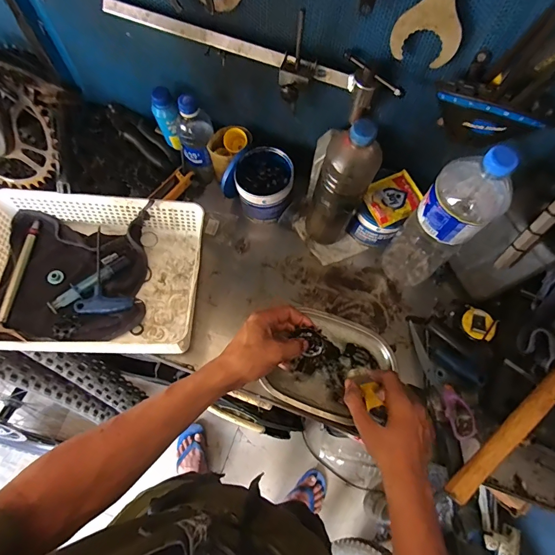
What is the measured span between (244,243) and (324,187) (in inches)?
8.08

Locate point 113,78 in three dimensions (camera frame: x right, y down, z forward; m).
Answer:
(-0.303, -0.368, 0.688)

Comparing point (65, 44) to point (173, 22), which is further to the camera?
point (65, 44)

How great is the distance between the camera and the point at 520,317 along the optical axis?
60.1 cm

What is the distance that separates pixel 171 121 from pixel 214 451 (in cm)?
112.2

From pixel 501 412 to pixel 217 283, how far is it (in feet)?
1.589

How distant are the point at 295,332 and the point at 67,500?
30.8cm

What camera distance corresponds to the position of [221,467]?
4.265 ft

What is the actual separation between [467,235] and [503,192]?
64 mm

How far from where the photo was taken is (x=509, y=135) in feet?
1.611

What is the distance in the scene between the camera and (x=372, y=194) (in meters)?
0.611

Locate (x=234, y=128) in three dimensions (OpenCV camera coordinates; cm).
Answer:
(-7.4, -26.0, 64.6)

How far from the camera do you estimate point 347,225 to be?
2.239 feet

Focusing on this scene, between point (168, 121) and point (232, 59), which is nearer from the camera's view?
point (232, 59)

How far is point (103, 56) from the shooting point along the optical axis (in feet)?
2.136

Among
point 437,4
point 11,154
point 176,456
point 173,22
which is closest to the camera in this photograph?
point 437,4

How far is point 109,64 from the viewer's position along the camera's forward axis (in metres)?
0.665

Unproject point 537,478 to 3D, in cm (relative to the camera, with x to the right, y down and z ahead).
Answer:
(38.4, 29.7, 54.9)

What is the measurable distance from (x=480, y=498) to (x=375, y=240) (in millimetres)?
854

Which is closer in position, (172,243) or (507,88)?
(507,88)

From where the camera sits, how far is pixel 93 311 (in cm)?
58.5

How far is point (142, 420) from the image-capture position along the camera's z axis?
15.88 inches

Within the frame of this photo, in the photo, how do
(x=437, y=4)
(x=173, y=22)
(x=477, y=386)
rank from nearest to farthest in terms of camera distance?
1. (x=437, y=4)
2. (x=173, y=22)
3. (x=477, y=386)
